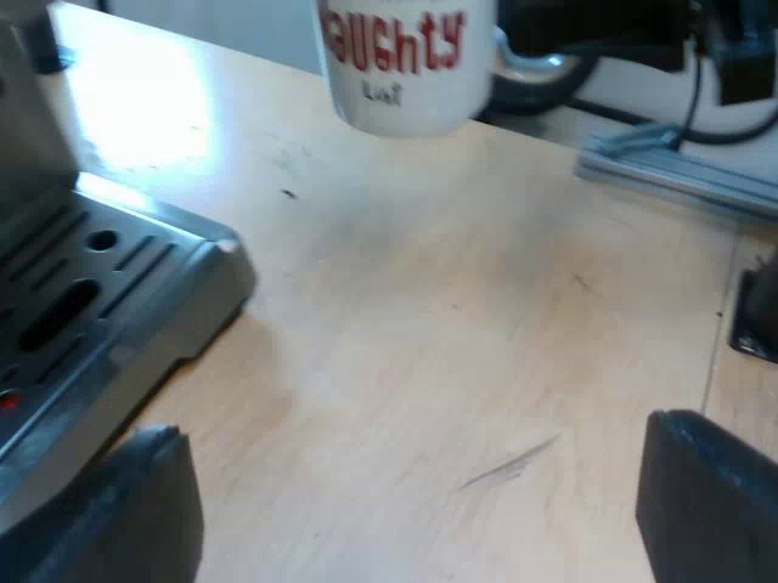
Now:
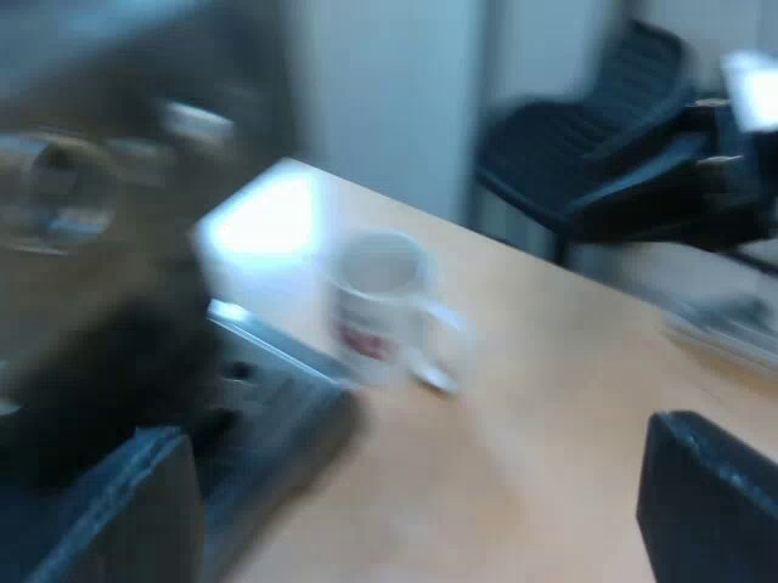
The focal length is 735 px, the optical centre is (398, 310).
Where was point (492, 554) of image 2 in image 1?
[408, 405]
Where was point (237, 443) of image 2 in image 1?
[104, 317]
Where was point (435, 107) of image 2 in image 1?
out of view
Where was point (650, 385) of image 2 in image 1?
[564, 223]
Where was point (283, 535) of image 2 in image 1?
[176, 414]
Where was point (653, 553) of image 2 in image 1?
on the gripper
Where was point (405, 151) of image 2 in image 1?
[302, 43]
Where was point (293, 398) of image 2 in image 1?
[167, 264]
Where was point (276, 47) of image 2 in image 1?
out of view
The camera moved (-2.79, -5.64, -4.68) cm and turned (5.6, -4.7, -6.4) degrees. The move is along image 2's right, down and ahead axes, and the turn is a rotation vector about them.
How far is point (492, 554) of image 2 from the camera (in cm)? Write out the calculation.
In image 1: (408, 405)
Lens distortion: small
Corrected for the turn = (408, 405) rotated by (-5.6, 4.7, 6.4) degrees = (454, 484)
Parallax in y = 484 - 554 = -70 px
Pixels from centre = 484 - 310 = 174 px
Depth = (focal length * move down - pixels from centre * move ahead) / parallax = (735 * (-5.64) - 174 * (-4.68)) / (-70) = (-4145.4 - (-814.32)) / (-70) = -3331.08 / (-70) = 47.6 cm
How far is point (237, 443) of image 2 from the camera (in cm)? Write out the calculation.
In image 1: (104, 317)
Lens distortion: small
Corrected for the turn = (104, 317) rotated by (-5.6, 4.7, 6.4) degrees = (168, 359)
Parallax in y = 359 - 443 = -84 px
Pixels from centre = 359 - 310 = 49 px
Depth = (focal length * move down - pixels from centre * move ahead) / parallax = (735 * (-5.64) - 49 * (-4.68)) / (-84) = (-4145.4 - (-229.32)) / (-84) = -3916.08 / (-84) = 46.6 cm
